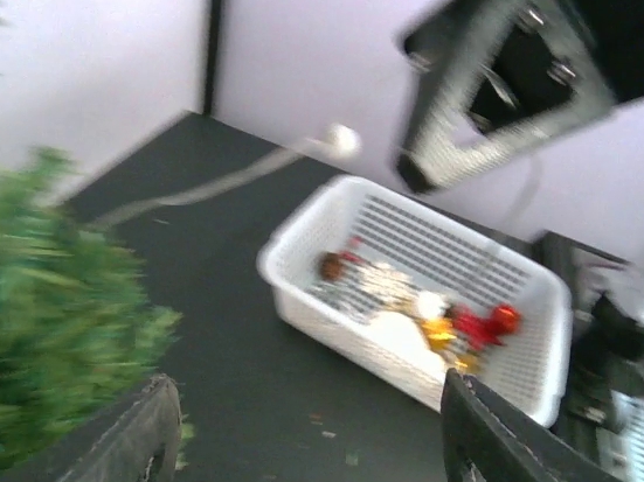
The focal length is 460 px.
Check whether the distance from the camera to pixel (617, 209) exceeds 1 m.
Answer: no
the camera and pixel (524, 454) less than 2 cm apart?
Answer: no
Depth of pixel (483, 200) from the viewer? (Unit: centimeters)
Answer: 91
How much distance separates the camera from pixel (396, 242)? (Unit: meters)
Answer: 0.70
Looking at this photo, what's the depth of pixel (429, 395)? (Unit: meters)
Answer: 0.52
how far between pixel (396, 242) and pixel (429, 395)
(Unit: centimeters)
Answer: 25
